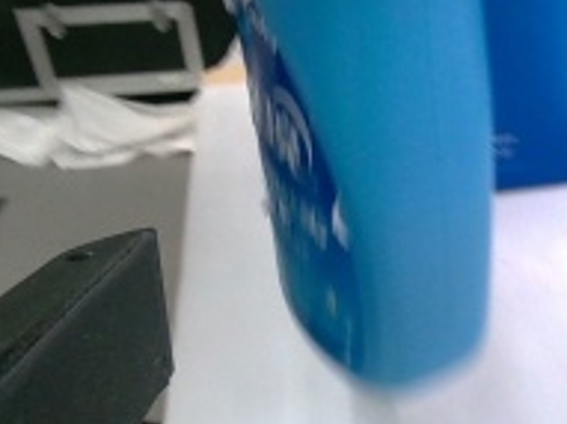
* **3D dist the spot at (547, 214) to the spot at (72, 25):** 1.8m
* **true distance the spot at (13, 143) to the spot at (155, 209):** 0.6m
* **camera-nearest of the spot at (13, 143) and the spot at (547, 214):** the spot at (547, 214)
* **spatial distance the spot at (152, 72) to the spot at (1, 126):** 0.4m
